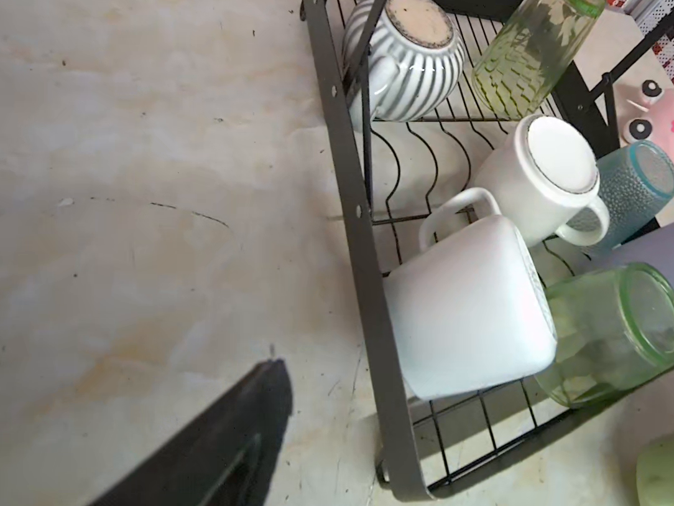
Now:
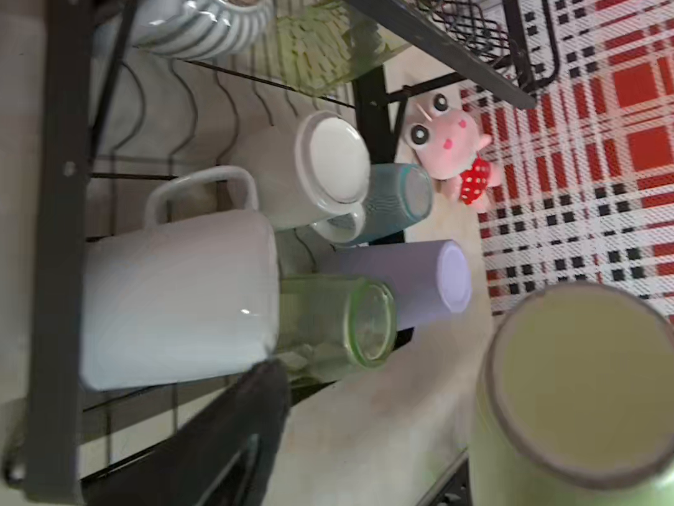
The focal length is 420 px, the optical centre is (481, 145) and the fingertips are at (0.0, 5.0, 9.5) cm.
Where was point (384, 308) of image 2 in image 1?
[663, 297]
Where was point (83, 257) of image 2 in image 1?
[384, 289]
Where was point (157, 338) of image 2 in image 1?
[452, 347]
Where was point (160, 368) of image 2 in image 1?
[462, 376]
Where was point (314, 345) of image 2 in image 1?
[597, 344]
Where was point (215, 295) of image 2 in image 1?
[485, 297]
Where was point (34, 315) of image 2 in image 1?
[366, 342]
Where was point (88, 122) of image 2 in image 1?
[359, 171]
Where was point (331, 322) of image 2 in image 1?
[607, 318]
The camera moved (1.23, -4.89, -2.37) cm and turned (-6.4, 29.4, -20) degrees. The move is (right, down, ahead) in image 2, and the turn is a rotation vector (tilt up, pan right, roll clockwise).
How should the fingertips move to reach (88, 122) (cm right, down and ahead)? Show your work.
Same point in image 1: (359, 171)
Lens distortion: small
With the camera's turn undone = (359, 171) rotated by (6.4, -29.4, 20) degrees = (63, 17)
Disparity in y = 17 - 122 = -105 px
Pixels from centre = 17 - 145 = -128 px
Depth = (focal length * move down - pixels from centre * move ahead) / disparity = (420 * (-4.89) - (-128) * (-2.37)) / (-105) = (-2053.8 - 303.36) / (-105) = -2357.16 / (-105) = 22.4 cm
Right of the camera = (x - centre x) * depth / focal length = (88 - 481) * 22.4 / 420 = -21.0 cm
Down from the camera = (y - centre y) * depth / focal length = (122 - 145) * 22.4 / 420 = -1.2 cm
From the fingertips = (right, down, depth) - fingertips = (-21.0, -1.2, 22.4) - (0.0, 5.0, 9.5) = (-21.0, -6.2, 12.9) cm
If I closed now, would that point be between the fingertips? no
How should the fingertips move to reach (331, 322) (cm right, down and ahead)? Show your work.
Same point in image 1: (607, 318)
Lens distortion: small
With the camera's turn undone = (607, 318) rotated by (6.4, -29.4, 20) degrees = (332, 261)
Disparity in y = 261 - 322 = -61 px
Pixels from centre = 261 - 145 = 116 px
Depth = (focal length * move down - pixels from centre * move ahead) / disparity = (420 * (-4.89) - 116 * (-2.37)) / (-61) = (-2053.8 - (-274.92)) / (-61) = -1778.88 / (-61) = 29.2 cm
Right of the camera ~ -10.5 cm
Down from the camera ~ 11.5 cm
From the fingertips = (right, down, depth) - fingertips = (-10.5, 11.5, 29.2) - (0.0, 5.0, 9.5) = (-10.5, 6.5, 19.7) cm
If I closed now, would that point be between the fingertips? no
